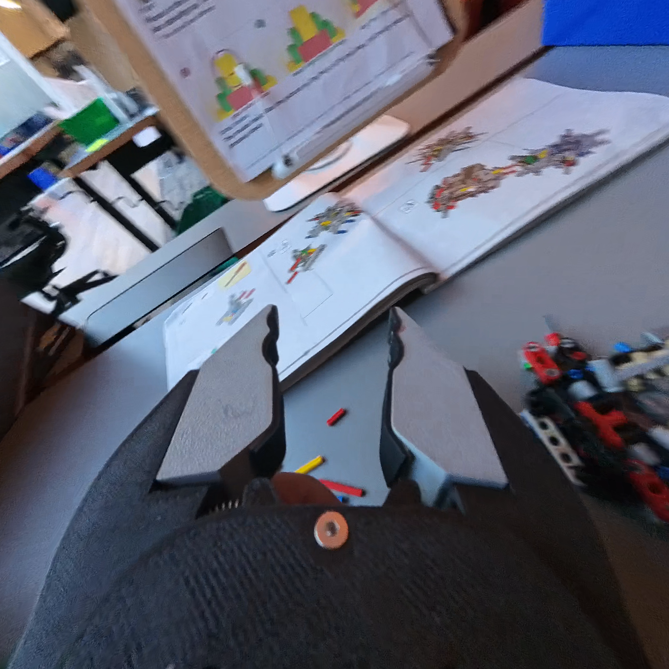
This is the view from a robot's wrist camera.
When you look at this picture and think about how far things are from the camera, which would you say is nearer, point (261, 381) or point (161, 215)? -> Point (261, 381)
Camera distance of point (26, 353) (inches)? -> 14.7 inches
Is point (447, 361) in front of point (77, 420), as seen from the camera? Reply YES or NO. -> YES
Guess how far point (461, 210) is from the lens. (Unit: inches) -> 10.2 inches
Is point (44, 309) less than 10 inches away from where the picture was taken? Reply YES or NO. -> NO
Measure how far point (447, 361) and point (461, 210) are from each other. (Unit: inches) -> 8.7 inches
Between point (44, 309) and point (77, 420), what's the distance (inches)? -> 7.8 inches
